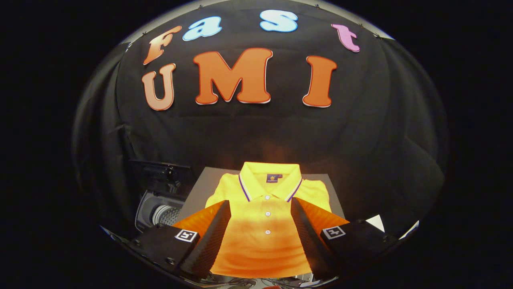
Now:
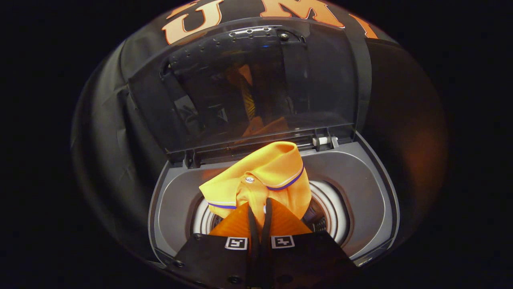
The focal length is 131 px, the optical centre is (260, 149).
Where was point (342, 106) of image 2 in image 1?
hidden
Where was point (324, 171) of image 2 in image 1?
hidden
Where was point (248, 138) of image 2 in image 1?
hidden
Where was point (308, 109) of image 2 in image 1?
hidden
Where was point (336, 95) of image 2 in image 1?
hidden
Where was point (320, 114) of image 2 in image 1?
hidden
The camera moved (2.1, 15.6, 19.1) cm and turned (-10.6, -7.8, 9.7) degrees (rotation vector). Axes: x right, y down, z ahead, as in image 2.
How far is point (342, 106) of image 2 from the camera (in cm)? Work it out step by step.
Match in image 1: hidden, so can't triangulate
Estimated depth: about 17.6 cm
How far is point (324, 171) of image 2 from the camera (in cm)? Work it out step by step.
Match in image 1: hidden, so can't triangulate
Estimated depth: about 22.9 cm
